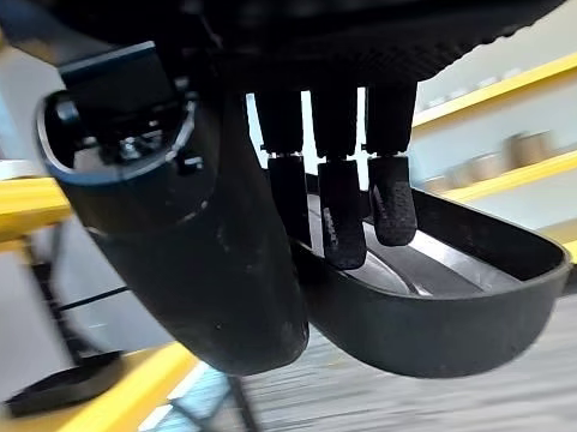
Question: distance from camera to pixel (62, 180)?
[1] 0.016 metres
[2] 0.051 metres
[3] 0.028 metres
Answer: 2

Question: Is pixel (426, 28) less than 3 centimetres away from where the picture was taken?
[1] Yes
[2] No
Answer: 2

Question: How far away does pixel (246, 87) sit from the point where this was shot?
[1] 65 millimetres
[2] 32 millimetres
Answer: 1

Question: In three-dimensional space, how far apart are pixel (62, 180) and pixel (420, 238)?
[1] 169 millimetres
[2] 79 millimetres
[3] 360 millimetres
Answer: 1

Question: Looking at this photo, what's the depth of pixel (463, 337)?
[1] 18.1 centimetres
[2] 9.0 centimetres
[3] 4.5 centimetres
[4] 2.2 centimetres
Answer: 2

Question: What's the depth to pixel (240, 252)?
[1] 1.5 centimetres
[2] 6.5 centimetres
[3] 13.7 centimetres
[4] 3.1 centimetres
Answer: 2

